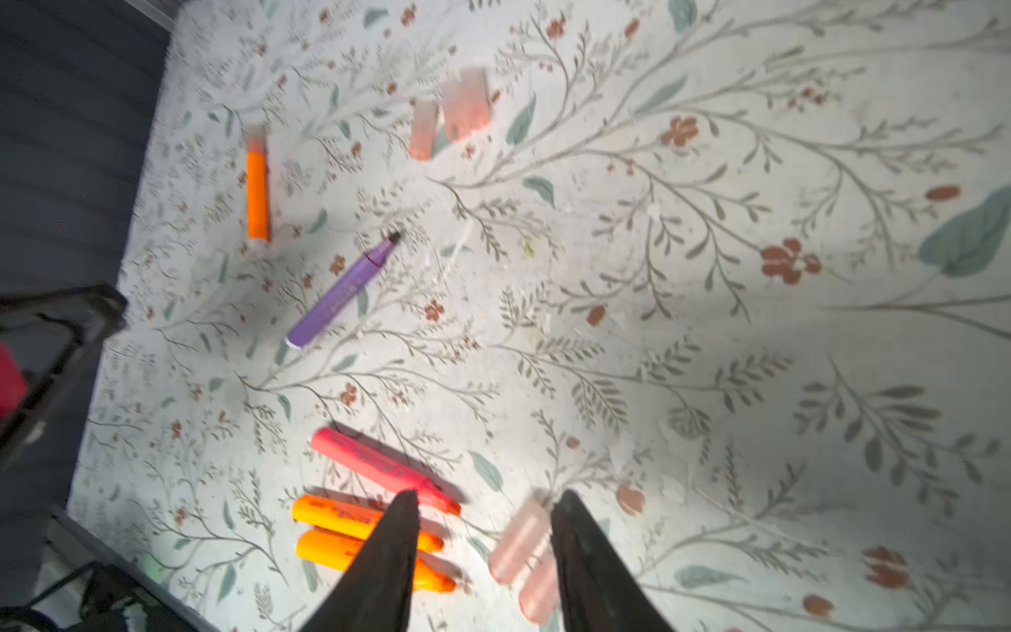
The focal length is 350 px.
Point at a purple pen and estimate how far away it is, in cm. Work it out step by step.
Position in the image: (341, 293)
Endpoints: (290, 346), (400, 233)
Apparent size = √((400 − 290)² + (346 − 233)²) = 158 px
Actual size ≈ 12.0 cm
Depth = focal length × actual size ÷ apparent size = 350 × 12.0 ÷ 158 = 26.6 cm
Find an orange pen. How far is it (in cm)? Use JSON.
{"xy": [257, 191], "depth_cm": 33.9}
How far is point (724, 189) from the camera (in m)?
0.161
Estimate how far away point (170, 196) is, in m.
0.461
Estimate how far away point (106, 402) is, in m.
0.448
